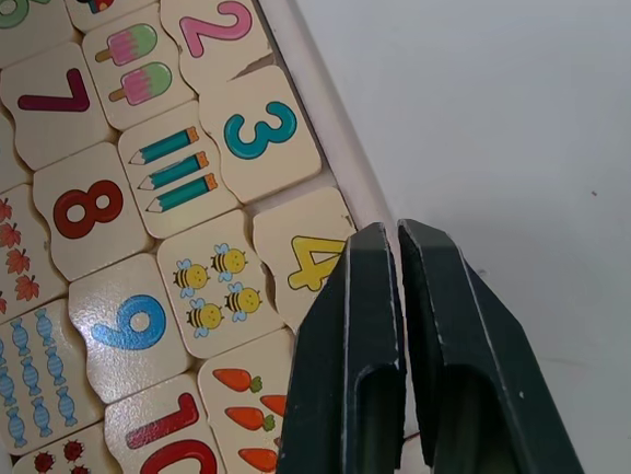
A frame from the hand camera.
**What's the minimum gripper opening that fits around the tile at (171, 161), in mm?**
28

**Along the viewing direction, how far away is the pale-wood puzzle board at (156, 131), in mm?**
131

